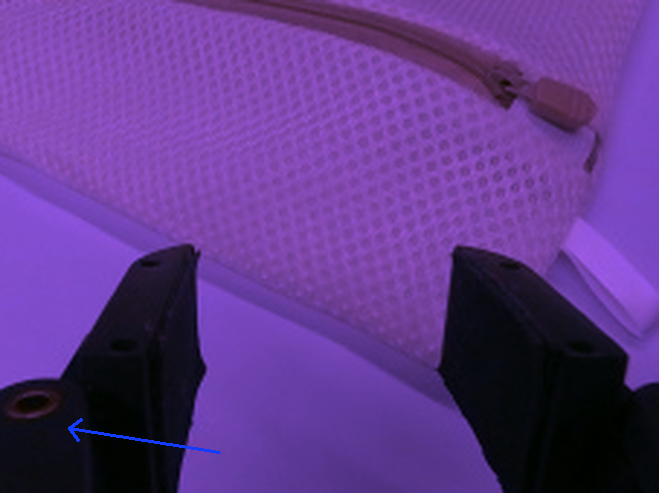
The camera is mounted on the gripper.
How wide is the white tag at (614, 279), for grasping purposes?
About 13mm
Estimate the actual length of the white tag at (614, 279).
About 31mm
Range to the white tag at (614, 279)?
About 163mm
